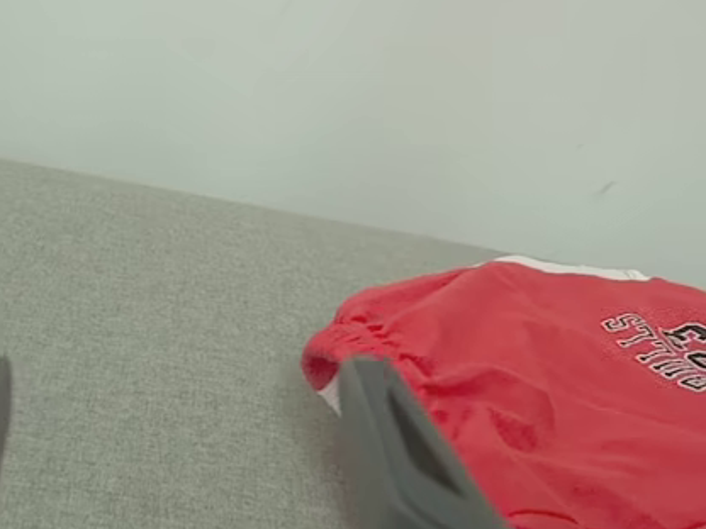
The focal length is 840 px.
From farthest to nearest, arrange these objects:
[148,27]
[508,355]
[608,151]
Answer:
[608,151] > [148,27] > [508,355]

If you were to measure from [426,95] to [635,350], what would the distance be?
265 mm

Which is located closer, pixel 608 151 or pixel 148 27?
pixel 148 27

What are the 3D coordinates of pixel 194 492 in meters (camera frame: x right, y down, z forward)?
(-0.047, 0.068, 0.242)

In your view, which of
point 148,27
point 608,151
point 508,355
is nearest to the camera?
point 508,355

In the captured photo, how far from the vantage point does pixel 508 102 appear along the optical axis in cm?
61.1

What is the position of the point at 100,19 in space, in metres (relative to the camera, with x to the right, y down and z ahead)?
(-0.166, -0.165, 0.535)

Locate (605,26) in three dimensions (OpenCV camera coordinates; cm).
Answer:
(16.0, -15.7, 59.8)

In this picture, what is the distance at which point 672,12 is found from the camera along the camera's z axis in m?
0.601

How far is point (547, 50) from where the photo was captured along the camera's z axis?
59.8 cm

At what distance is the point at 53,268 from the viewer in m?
0.322

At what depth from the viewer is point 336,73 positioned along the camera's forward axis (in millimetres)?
580

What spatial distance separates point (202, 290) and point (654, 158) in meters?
0.420

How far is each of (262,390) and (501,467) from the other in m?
0.087

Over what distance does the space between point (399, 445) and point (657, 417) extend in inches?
11.19

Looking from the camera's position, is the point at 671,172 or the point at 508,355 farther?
the point at 671,172

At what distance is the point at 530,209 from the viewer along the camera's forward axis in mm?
655

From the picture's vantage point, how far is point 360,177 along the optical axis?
0.620 metres

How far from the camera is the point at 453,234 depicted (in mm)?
652

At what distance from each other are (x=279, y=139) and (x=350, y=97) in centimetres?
5.6

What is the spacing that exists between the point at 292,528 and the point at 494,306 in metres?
0.139

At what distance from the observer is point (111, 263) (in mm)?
340

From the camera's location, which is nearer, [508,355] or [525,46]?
[508,355]
